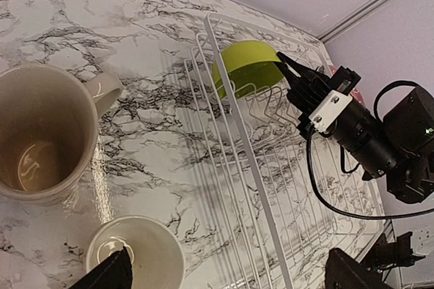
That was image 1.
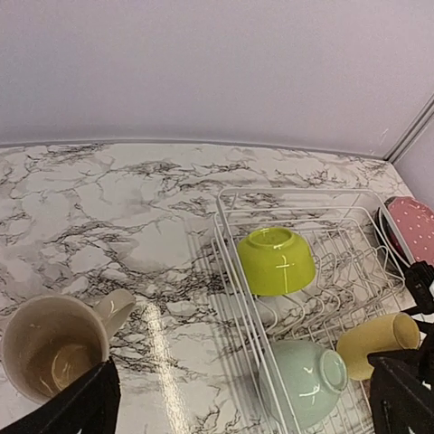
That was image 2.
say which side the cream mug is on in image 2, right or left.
left
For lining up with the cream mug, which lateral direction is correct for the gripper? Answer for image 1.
left
